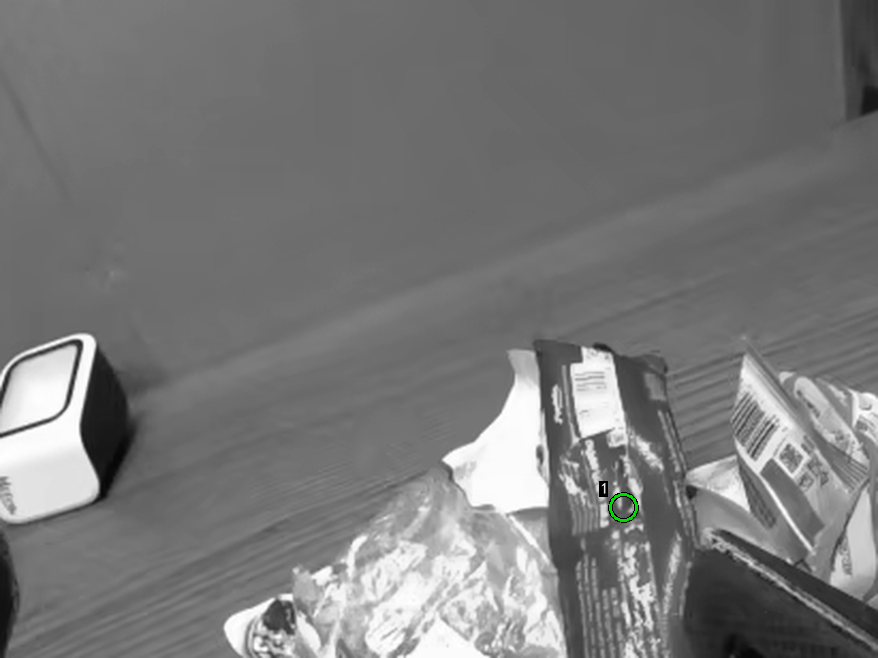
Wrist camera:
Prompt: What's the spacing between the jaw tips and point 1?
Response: ~18.2 cm

